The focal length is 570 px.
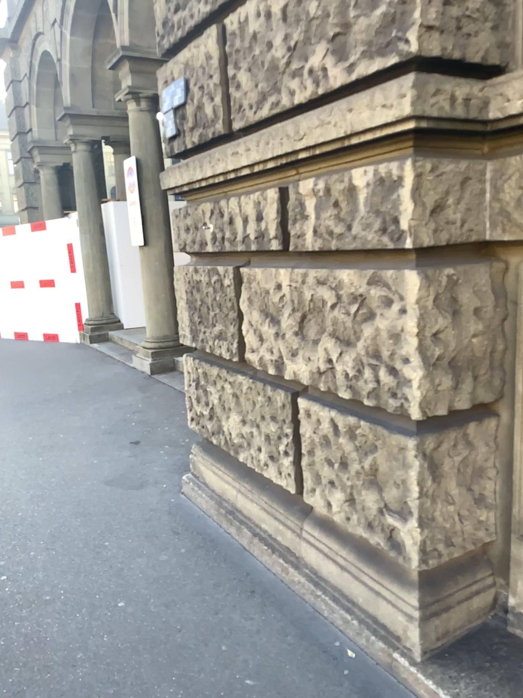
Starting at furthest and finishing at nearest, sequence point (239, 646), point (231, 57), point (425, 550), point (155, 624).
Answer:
point (231, 57) → point (155, 624) → point (239, 646) → point (425, 550)

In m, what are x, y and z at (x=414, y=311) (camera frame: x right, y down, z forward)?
(0.46, -0.09, 1.71)

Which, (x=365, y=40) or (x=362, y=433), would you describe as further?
(x=362, y=433)

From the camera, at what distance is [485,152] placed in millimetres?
1767

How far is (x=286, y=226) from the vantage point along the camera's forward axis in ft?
7.18

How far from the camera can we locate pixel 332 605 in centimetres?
218

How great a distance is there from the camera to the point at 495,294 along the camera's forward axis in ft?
5.76

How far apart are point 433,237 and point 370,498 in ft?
2.98

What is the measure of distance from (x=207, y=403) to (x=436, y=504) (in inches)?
61.6

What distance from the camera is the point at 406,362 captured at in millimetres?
1747

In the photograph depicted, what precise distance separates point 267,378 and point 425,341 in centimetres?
93

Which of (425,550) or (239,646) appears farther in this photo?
(239,646)

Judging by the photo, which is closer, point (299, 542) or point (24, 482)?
point (299, 542)

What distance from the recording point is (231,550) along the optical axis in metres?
2.74

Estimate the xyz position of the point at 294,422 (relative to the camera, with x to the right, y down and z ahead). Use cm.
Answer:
(14, 33, 233)

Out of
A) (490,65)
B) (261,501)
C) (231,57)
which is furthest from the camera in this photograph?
(261,501)

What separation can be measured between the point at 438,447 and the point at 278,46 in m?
1.52

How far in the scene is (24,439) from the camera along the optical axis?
15.5 ft

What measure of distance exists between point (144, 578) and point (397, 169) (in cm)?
204

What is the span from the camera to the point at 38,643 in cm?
222

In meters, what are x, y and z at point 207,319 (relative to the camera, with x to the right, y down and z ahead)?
(-0.27, -0.11, 2.95)

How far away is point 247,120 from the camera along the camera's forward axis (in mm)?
2354

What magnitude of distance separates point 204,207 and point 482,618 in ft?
6.89
